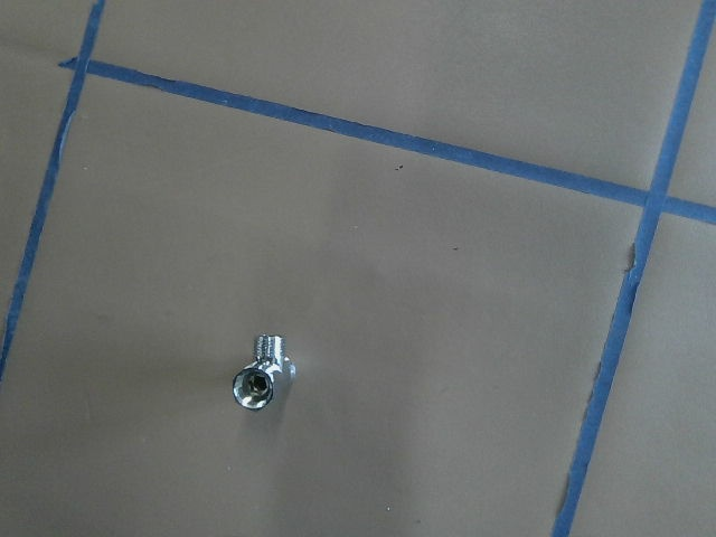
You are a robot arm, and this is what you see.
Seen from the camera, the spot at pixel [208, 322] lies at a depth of 354 millimetres.
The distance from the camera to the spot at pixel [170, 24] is 364 millimetres.
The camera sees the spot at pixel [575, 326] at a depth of 325 millimetres.
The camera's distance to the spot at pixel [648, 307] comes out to 320 millimetres.
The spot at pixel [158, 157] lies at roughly 362 millimetres from the camera.
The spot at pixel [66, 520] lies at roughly 363 millimetres from the camera.
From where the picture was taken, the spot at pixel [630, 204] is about 323 millimetres away.
